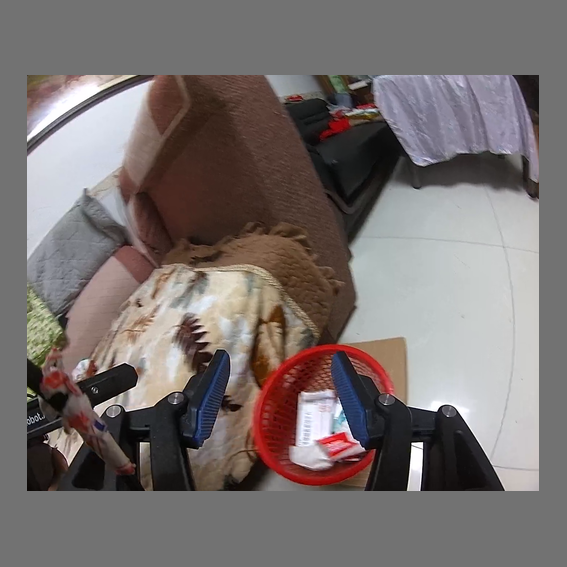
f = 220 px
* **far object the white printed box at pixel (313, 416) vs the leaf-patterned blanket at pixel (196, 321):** The leaf-patterned blanket
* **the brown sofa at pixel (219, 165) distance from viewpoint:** 43.6 cm
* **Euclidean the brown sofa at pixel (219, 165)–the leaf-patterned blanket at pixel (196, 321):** 33.7 cm
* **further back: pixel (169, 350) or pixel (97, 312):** Pixel (97, 312)
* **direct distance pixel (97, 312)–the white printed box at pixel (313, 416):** 92.8 cm
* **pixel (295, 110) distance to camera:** 153.3 cm
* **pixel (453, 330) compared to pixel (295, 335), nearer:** Pixel (295, 335)
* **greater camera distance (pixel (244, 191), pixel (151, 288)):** Pixel (151, 288)
